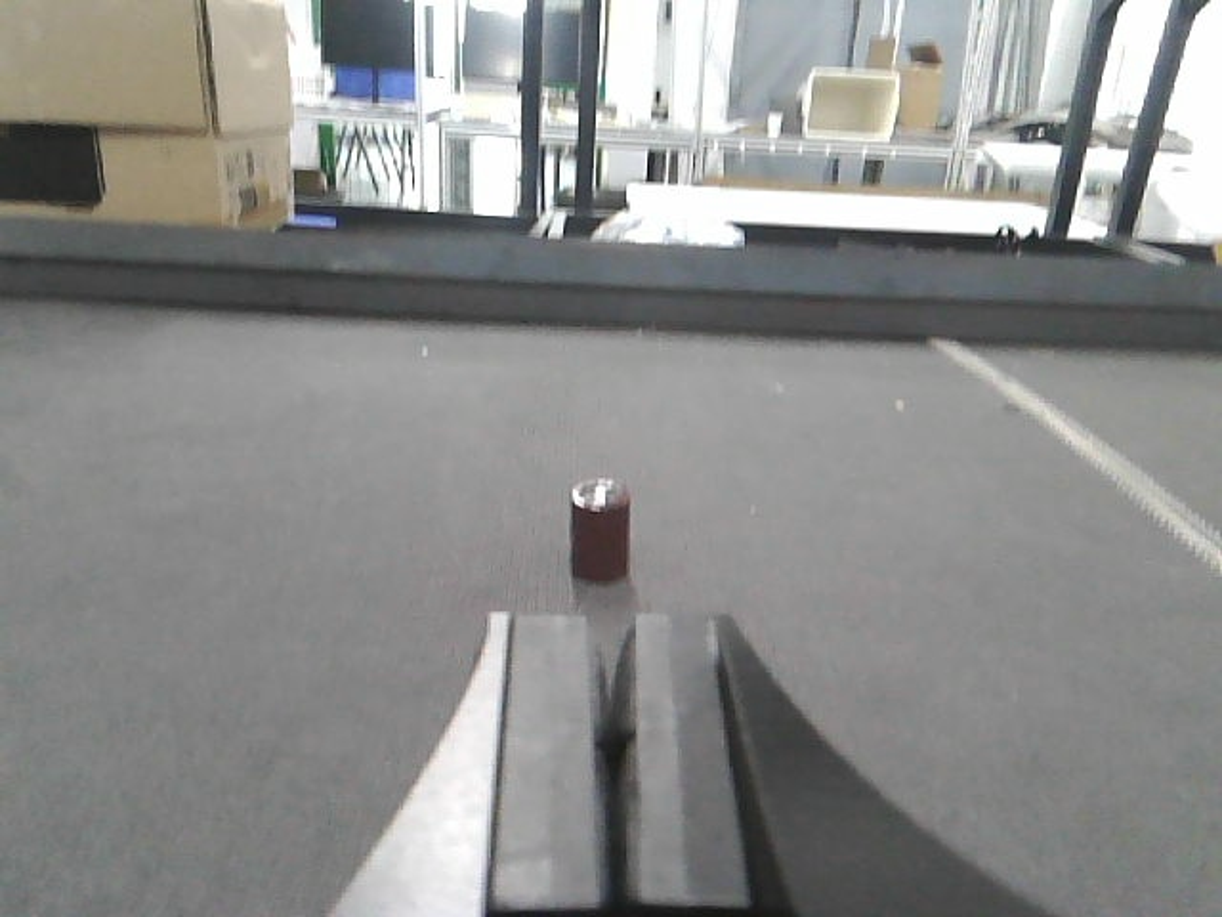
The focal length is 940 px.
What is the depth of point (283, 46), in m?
1.111
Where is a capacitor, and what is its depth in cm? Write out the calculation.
Location: (602, 530)
Endpoints: (599, 478), (599, 581)
Size in pixels = 581 - 478 = 103 px
Physical size ≈ 5.1 cm
Depth = focal length × physical size / size in pixels = 940 × 5.1 / 103 = 46.5 cm
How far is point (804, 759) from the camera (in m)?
0.089
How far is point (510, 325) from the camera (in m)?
0.909
